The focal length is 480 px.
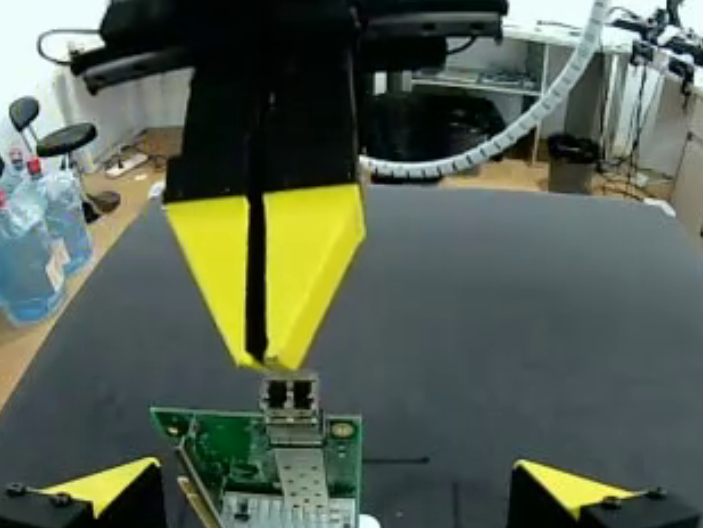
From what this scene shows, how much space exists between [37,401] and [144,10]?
31.7 centimetres

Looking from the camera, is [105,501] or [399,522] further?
[399,522]

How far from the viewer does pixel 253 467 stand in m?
0.148

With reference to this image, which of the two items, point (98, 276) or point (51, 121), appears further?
point (51, 121)

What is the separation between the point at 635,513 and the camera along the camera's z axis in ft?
0.227

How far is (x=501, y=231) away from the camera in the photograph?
49.9 centimetres

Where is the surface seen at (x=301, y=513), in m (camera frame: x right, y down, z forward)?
(-0.019, 0.095, 0.164)

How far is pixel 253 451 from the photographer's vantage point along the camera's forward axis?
143 mm

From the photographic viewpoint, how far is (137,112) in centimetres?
300.2

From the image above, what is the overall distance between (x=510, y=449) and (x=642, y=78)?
234.3 cm

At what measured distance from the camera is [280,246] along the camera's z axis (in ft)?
0.335

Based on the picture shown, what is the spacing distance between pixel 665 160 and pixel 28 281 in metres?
2.687

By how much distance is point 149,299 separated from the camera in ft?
1.349

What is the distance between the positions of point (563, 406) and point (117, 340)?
0.357 metres

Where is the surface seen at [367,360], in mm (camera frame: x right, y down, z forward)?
(12, 72, 351)

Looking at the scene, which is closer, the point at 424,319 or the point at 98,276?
the point at 424,319

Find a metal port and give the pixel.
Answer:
(290,397)

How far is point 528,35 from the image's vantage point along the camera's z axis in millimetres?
2024
